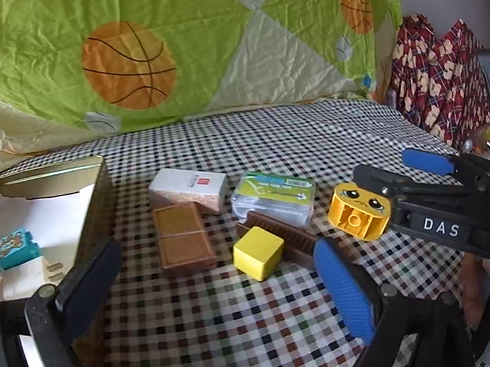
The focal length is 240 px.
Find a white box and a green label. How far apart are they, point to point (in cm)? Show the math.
White box: at (172, 185), depth ≈ 24.3 cm
Green label: at (298, 191), depth ≈ 22.3 cm
Difference across the image ≈ 12.3 cm
Depth difference = 24.3 − 22.3 = 2.0 cm
Straight-line distance = √(difference across the image² + depth difference²) = √(12.3² + 2.0²) = 12.5 cm
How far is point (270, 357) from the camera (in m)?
0.118
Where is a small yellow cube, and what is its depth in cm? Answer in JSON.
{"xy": [258, 250], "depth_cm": 16.9}
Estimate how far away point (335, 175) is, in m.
0.283
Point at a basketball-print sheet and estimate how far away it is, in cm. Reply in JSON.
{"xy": [59, 22], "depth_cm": 26.2}
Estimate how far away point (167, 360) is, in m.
0.118
